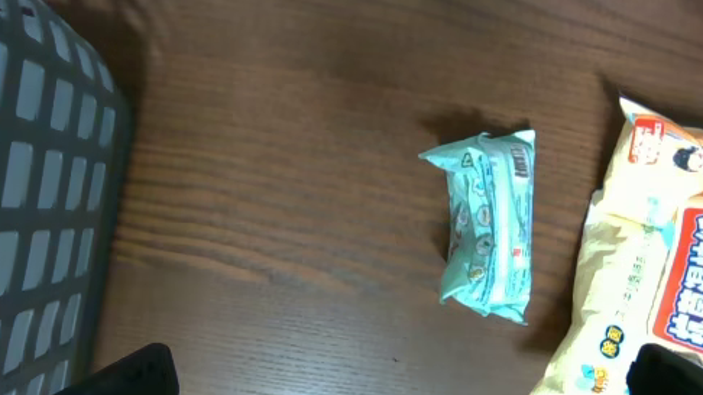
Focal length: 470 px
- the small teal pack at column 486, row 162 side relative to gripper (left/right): right
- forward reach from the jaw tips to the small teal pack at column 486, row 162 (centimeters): 19.3
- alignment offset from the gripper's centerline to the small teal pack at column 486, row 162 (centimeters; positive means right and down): (5.3, 2.8)
